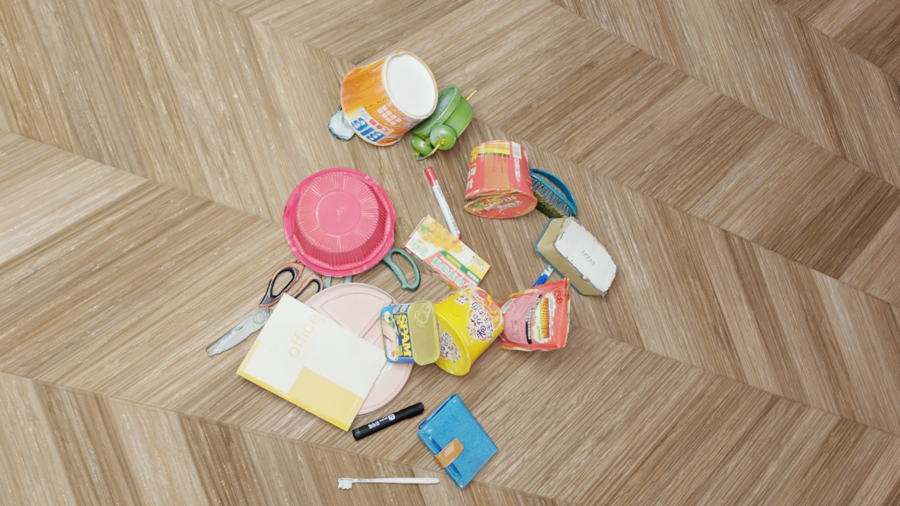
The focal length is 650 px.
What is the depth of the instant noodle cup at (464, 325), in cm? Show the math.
Opposite edges: (467, 286), (467, 373)
Real size across the view ≈ 15.2 cm
Apparent size = 373 - 286 = 87 px
Distance = focal length × real size / apparent size = 650 × 15.2 / 87 = 113.6 cm
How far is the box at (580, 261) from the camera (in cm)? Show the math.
Opposite edges: (545, 225), (610, 286)
Real size across the view ≈ 17.5 cm
Apparent size = √((610 - 545)² + (286 - 225)²) = 89 px
Distance = focal length × real size / apparent size = 650 × 17.5 / 89 = 127.8 cm
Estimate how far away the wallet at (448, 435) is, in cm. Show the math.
Opposite edges: (433, 411), (479, 470)
Real size across the view ≈ 13.3 cm
Apparent size = √((479 - 433)² + (470 - 411)²) = 75 px
Distance = focal length × real size / apparent size = 650 × 13.3 / 75 = 115.3 cm
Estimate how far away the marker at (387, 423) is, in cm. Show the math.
Opposite edges: (352, 435), (424, 406)
Real size across the view ≈ 13.3 cm
Apparent size = √((424 - 352)² + (435 - 406)²) = 78 px
Distance = focal length × real size / apparent size = 650 × 13.3 / 78 = 110.8 cm
